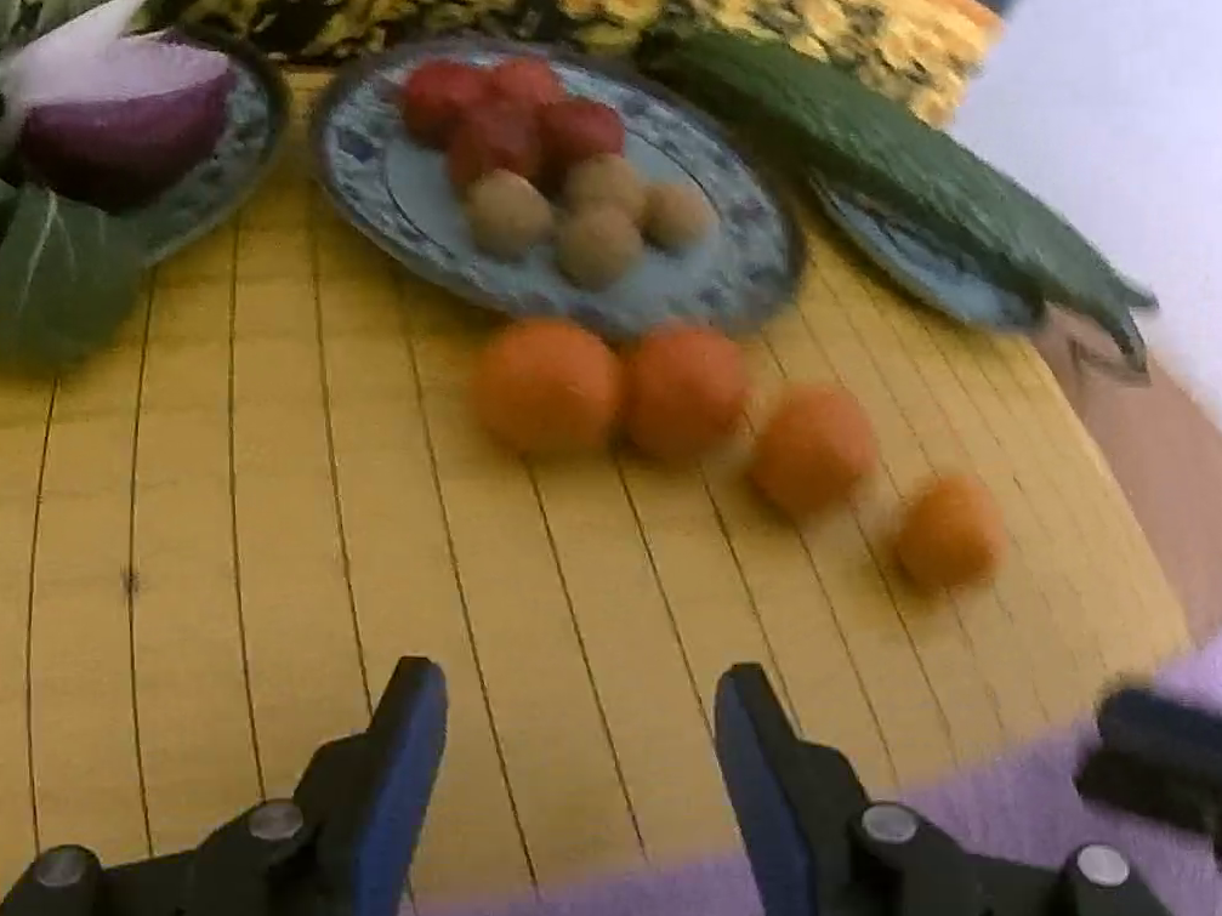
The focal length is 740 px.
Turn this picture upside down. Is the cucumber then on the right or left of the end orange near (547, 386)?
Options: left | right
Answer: left
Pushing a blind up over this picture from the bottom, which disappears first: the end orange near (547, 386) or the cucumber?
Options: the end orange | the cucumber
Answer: the end orange
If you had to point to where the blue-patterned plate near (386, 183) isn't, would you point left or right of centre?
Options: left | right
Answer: right
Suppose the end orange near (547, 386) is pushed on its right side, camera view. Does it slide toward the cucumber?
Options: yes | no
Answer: no
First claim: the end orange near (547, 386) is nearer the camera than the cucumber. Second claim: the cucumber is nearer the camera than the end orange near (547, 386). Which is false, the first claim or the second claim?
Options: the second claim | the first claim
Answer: the second claim
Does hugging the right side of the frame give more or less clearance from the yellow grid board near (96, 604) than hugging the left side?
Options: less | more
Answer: more
